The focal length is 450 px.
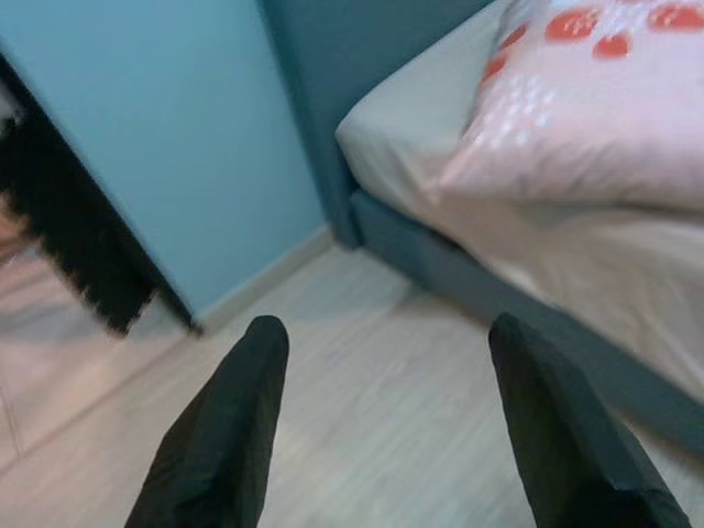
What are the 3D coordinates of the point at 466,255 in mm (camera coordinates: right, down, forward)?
(201, -13, 815)

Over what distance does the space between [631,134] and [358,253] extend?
78.9 centimetres

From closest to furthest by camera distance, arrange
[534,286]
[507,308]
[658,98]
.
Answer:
[658,98]
[534,286]
[507,308]

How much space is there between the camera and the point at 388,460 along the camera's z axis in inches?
31.03

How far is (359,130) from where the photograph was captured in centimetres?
86.2

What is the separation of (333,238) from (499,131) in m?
0.708

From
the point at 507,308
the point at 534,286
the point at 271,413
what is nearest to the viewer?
the point at 271,413

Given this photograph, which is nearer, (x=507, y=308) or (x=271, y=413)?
(x=271, y=413)

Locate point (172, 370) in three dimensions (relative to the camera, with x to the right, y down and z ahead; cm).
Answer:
(-41.7, 24.4, 101.8)

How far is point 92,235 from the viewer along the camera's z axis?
0.956 m

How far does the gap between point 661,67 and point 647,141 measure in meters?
0.086

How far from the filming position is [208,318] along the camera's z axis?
1047mm

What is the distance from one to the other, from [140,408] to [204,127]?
607 millimetres

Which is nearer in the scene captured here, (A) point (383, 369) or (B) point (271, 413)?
(B) point (271, 413)

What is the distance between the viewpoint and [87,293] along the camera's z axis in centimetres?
101.0

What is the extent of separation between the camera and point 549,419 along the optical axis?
0.075m

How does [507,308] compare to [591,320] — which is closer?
[591,320]

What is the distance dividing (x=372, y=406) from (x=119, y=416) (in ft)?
1.799

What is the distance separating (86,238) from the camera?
3.120 ft

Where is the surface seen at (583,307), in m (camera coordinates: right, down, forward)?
(0.324, 0.063, 0.635)

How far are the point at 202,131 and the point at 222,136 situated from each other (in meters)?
0.040

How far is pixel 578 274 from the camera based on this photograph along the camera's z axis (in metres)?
0.613

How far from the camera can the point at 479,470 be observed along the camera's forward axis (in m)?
0.748
